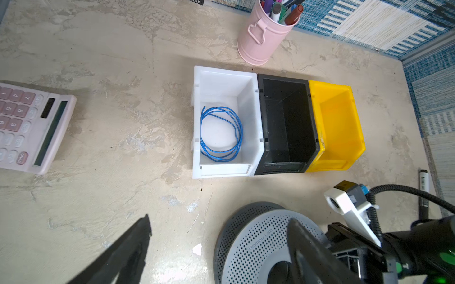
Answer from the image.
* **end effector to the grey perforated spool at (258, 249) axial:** 8.9 cm
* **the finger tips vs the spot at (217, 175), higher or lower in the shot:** lower
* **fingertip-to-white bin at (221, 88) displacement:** 1.1 cm right, 2.5 cm up, 27.4 cm forward
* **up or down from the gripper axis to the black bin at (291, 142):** down
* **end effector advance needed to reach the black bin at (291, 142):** 26.0 cm
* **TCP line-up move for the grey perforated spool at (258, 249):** 6.6 cm right, 17.4 cm down
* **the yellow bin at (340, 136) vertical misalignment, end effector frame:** 7.7 cm down
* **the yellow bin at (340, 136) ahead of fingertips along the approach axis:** 26.7 cm
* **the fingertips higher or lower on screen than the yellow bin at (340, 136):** lower
